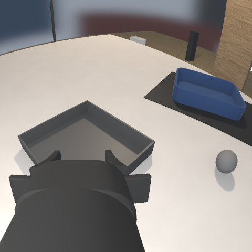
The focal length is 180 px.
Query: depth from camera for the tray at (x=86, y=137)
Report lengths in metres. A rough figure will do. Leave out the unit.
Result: 0.34
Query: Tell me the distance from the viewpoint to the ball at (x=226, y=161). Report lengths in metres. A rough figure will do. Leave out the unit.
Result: 0.28
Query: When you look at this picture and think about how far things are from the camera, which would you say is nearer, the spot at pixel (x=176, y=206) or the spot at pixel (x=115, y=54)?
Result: spot at pixel (x=176, y=206)
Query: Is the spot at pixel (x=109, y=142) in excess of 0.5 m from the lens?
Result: No
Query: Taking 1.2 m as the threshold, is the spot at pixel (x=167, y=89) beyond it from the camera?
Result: No
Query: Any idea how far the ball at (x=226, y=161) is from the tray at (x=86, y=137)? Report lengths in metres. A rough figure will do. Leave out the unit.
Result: 0.27
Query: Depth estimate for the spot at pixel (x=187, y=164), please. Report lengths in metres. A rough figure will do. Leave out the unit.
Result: 0.32
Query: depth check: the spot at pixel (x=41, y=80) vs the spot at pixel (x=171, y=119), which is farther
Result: spot at pixel (x=41, y=80)
